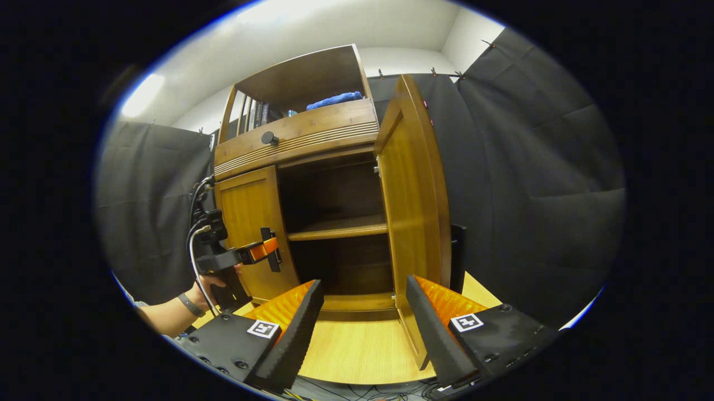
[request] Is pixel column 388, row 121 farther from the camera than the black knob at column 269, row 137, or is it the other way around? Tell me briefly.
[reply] The black knob at column 269, row 137 is the more distant one.
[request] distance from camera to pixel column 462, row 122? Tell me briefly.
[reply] The camera is 82.4 cm from pixel column 462, row 122.
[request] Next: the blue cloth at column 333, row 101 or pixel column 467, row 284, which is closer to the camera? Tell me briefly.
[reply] The blue cloth at column 333, row 101 is closest.
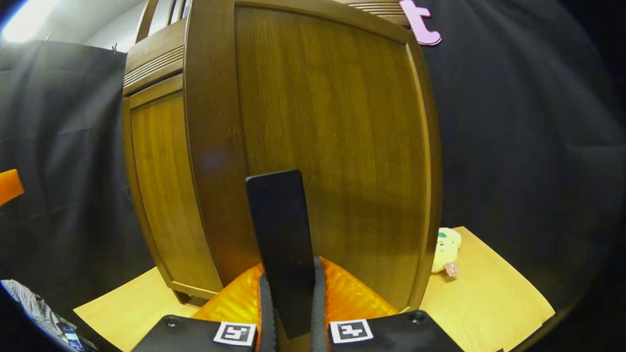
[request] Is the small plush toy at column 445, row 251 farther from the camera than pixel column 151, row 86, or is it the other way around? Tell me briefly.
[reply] The small plush toy at column 445, row 251 is the more distant one.
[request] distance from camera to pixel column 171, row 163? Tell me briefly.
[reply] The camera is 35.3 cm from pixel column 171, row 163.
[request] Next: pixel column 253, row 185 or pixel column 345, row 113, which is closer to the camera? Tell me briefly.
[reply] Pixel column 253, row 185 is closest.
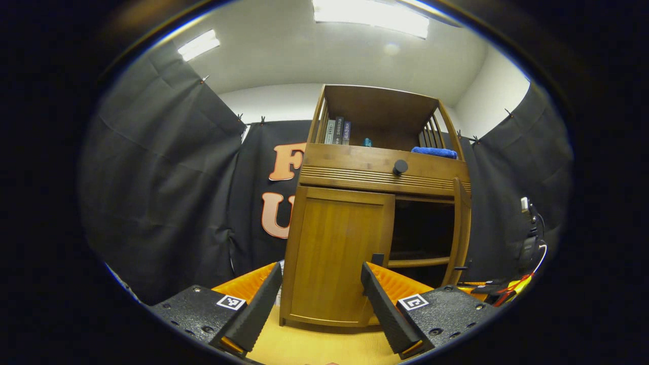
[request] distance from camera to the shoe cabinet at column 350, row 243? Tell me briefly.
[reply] The camera is 40.4 cm from the shoe cabinet at column 350, row 243.
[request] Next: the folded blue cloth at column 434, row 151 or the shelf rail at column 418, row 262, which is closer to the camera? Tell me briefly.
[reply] The shelf rail is closest.
